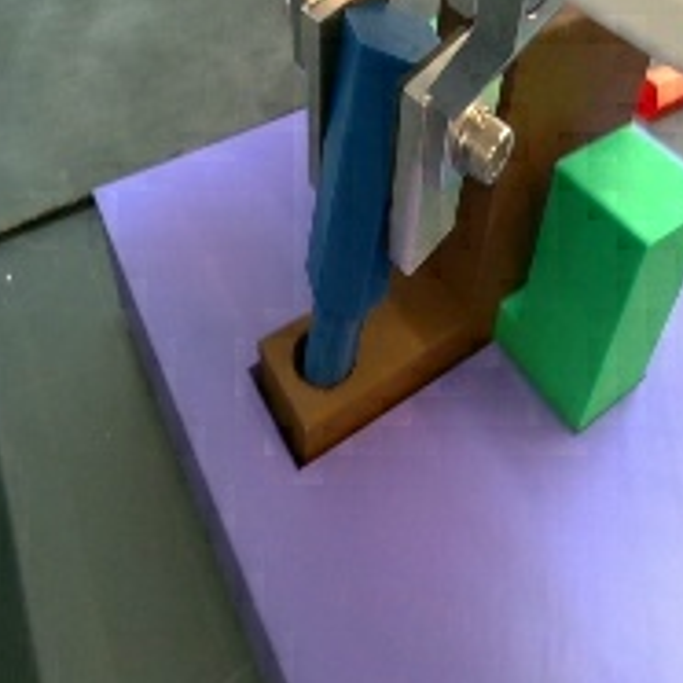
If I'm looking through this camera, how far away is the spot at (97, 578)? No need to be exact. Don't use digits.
Twenty centimetres
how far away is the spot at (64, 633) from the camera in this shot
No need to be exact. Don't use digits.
Nineteen centimetres
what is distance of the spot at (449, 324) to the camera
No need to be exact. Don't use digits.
Eighteen centimetres
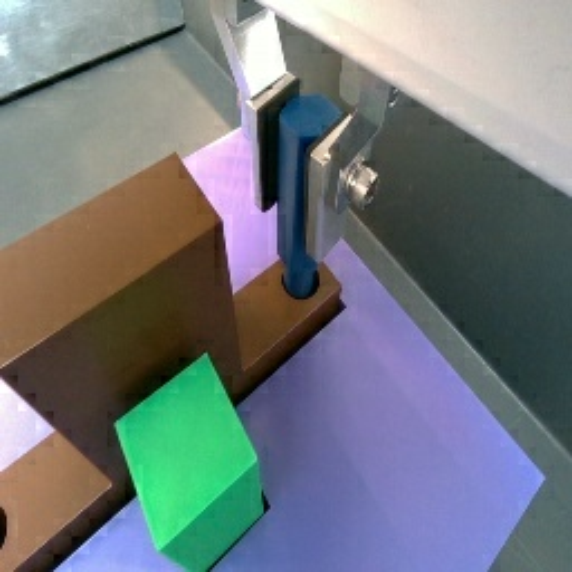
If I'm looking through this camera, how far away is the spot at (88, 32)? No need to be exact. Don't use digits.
Thirty-eight centimetres
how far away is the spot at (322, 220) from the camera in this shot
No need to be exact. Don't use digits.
Thirteen centimetres
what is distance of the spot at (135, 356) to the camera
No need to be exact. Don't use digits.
Ten centimetres
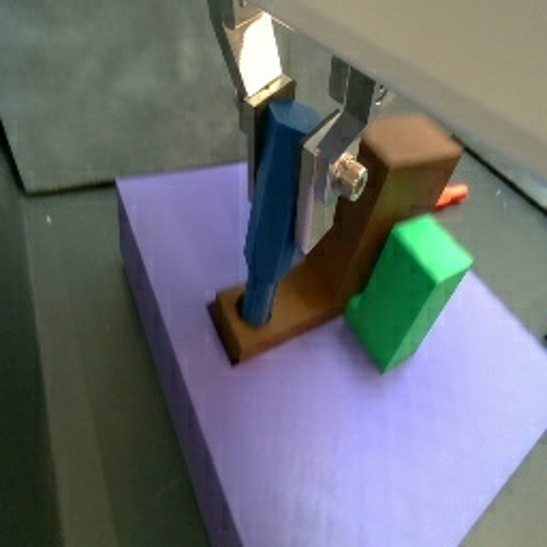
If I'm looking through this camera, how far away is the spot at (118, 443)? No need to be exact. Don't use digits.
Eighteen centimetres
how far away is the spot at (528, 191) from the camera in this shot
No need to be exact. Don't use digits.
Fifty-two centimetres
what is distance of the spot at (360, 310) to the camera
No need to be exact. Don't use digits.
Nineteen centimetres
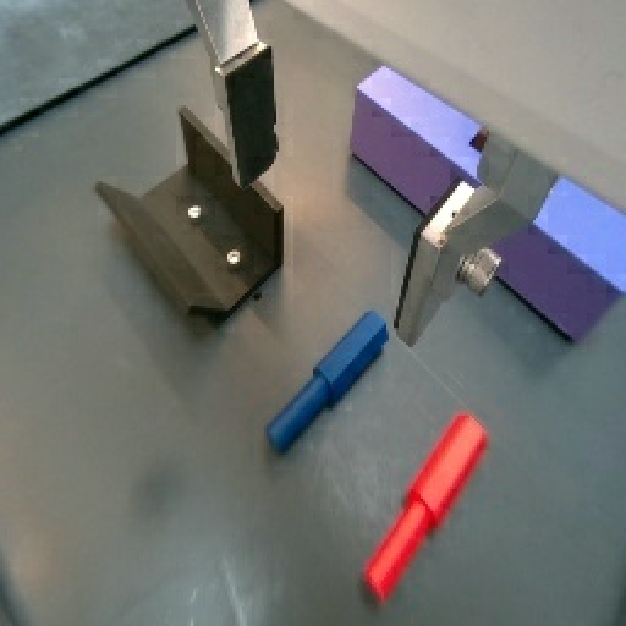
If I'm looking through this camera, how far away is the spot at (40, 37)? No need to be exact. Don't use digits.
Thirty-seven centimetres
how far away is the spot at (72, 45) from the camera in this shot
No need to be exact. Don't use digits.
Thirty-eight centimetres
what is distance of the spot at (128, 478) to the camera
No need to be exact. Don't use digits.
Twenty-four centimetres
